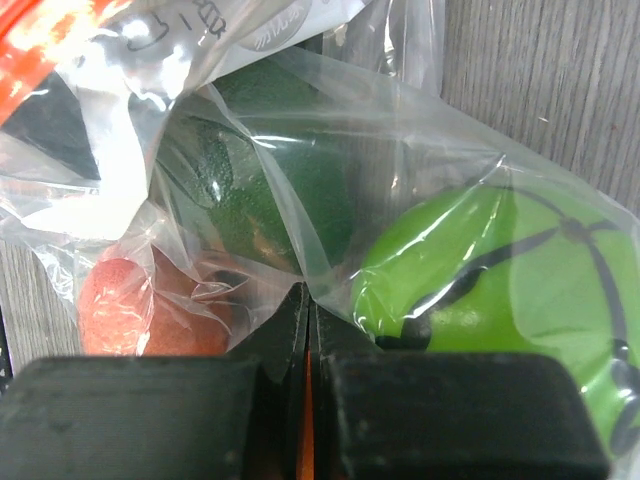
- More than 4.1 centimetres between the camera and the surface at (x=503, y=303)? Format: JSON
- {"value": true}
